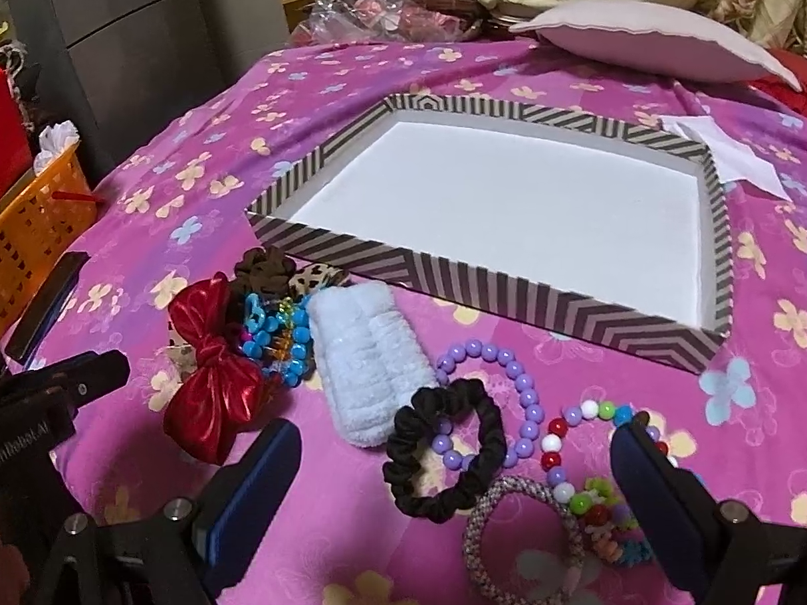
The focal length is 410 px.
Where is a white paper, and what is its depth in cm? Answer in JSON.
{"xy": [734, 161], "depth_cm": 30.6}
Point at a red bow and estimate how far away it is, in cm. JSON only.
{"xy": [221, 397], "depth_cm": 19.0}
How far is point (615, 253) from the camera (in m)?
0.263
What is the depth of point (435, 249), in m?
0.280
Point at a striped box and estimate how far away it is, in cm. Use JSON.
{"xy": [611, 325], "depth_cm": 20.0}
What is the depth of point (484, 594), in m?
0.139
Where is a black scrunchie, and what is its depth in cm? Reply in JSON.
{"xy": [416, 421], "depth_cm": 17.0}
